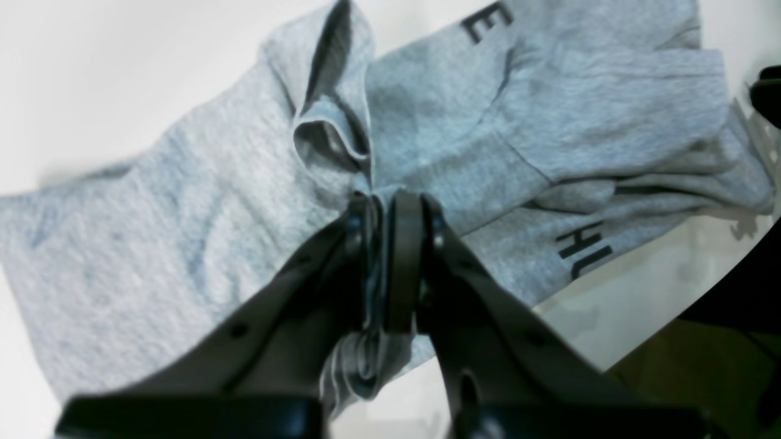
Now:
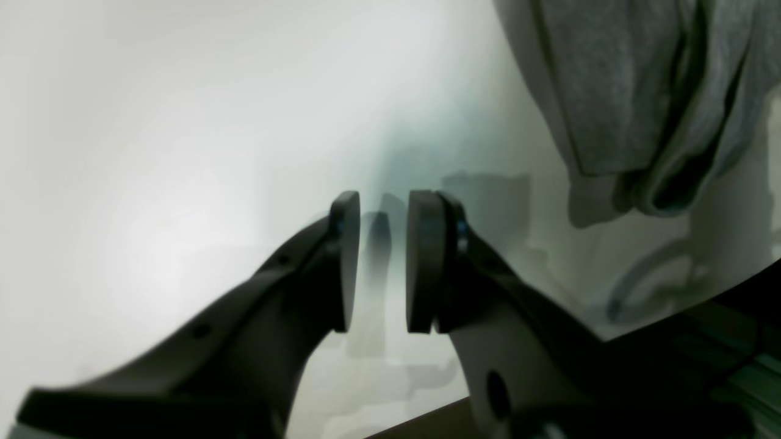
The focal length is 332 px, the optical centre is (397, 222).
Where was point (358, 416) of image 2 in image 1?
out of view
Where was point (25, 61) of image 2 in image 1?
out of view
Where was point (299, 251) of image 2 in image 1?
on the gripper
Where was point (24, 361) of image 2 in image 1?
out of view
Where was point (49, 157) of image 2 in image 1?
out of view
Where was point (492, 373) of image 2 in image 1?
on the gripper
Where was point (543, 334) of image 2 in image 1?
on the gripper
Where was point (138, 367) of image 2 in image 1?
on the gripper
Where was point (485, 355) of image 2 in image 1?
on the gripper
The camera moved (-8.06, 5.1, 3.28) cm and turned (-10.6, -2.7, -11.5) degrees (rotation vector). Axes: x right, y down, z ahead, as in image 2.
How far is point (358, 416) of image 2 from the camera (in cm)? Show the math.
Same point in image 1: out of view, so can't triangulate
Depth ≈ 18.5 cm
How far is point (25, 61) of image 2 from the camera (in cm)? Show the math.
Same point in image 1: out of view, so can't triangulate
Depth ≈ 12.7 cm
